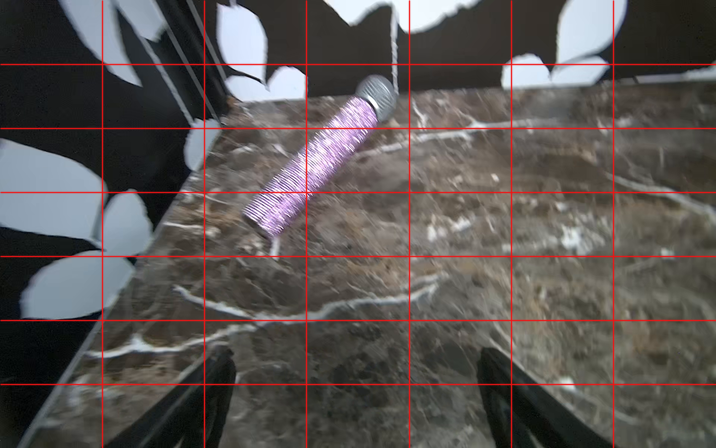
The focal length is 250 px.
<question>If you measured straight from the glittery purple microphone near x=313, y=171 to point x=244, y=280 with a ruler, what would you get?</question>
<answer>114 millimetres</answer>
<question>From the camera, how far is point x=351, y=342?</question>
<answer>181 millimetres</answer>
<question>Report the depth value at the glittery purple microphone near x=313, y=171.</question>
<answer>248 millimetres</answer>
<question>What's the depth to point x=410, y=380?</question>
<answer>165 millimetres</answer>
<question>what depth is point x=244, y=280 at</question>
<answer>218 millimetres</answer>
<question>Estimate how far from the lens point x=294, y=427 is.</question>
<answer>156 millimetres</answer>
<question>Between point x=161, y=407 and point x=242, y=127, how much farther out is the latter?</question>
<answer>291 millimetres</answer>
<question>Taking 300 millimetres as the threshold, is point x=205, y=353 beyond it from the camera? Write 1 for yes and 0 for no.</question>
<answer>0</answer>
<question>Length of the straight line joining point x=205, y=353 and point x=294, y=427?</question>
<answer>83 millimetres</answer>
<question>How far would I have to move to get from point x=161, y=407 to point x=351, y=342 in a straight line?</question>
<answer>130 millimetres</answer>
